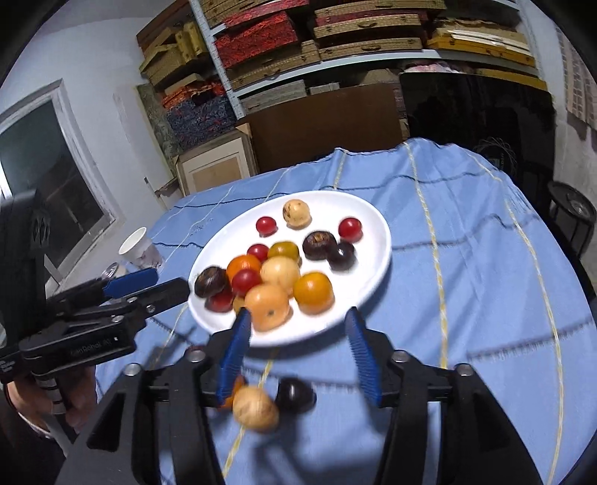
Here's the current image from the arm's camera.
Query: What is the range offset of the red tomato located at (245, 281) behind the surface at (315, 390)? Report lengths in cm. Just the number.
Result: 4.9
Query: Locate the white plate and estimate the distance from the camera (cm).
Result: (368, 224), 27.4cm
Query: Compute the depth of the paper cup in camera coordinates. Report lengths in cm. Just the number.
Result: 34.1
